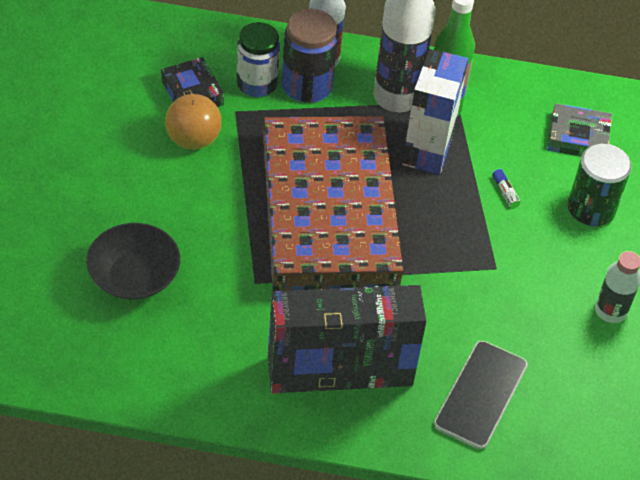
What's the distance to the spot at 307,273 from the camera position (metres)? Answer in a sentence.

Along the camera's viewing axis, the spot at 307,273 is 2.08 m out.

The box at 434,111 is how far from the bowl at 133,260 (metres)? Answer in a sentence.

As the crow flies, the bowl at 133,260 to the box at 434,111 is 0.48 m.

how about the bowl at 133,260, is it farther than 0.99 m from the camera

Yes

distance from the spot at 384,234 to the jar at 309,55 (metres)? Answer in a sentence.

Going straight from the spot at 384,234 to the jar at 309,55 covers 0.32 m.

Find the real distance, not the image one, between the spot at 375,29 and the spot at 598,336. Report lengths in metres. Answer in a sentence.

The estimated distance from the spot at 598,336 to the spot at 375,29 is 1.83 m.

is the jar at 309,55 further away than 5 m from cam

No

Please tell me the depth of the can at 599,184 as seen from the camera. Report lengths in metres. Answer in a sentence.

The can at 599,184 lies at roughly 2.15 m from the camera.

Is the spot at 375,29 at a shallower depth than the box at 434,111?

No

